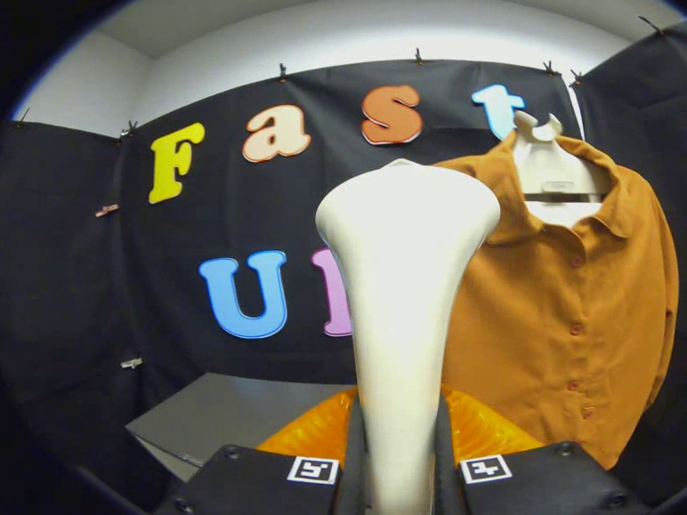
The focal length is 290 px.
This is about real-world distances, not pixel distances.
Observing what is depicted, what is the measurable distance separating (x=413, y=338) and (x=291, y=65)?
123.1 cm

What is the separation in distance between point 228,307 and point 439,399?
942 millimetres

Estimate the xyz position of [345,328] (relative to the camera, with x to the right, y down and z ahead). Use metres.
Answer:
(0.002, 0.251, 0.878)

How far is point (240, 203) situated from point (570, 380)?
0.99 m

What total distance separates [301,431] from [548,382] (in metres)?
0.34

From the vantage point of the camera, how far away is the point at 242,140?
35.58 inches

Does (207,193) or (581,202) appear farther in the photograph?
(207,193)

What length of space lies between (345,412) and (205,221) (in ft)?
3.20

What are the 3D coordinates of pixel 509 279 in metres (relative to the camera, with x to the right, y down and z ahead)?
(0.185, 0.028, 0.289)

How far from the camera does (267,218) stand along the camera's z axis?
0.90 m

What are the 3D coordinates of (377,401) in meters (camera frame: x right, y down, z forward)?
(0.011, 0.066, 0.103)

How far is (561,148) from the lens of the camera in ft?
0.95

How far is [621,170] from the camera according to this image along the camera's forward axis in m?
0.25

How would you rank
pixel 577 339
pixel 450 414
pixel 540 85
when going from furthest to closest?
pixel 540 85
pixel 577 339
pixel 450 414

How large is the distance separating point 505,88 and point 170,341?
5.547 ft

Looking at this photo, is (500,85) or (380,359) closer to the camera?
(380,359)

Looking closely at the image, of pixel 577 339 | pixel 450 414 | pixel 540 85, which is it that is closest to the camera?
pixel 450 414

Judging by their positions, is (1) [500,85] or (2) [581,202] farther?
(1) [500,85]

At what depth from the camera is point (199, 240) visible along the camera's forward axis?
933 mm

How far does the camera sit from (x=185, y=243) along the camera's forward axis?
3.080 ft

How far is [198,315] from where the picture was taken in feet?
3.11

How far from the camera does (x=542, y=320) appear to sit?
277 millimetres

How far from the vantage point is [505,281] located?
0.29 m
